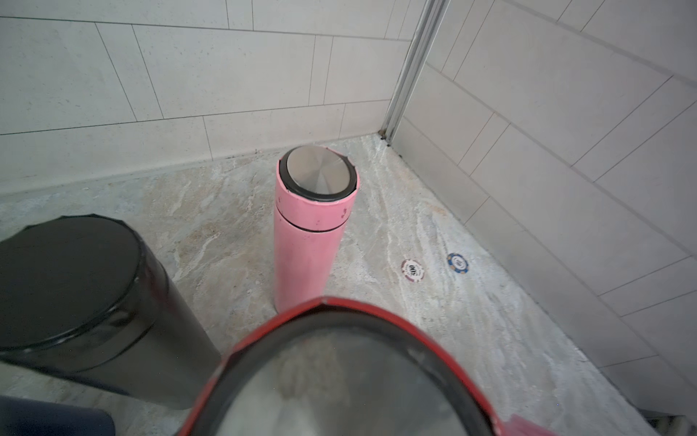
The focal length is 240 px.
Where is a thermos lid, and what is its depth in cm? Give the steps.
Location: (318, 173)
Endpoints: (279, 166), (356, 181)
Span in pixels = sqrt((356 - 279)**2 + (181 - 166)**2) = 78 px
Physical span ~ 5.7 cm
Depth = focal length * physical span / span in pixels = 240 * 5.7 / 78 = 17.5 cm
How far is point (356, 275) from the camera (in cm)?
39.1
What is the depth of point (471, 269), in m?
0.447
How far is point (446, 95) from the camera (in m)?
0.528
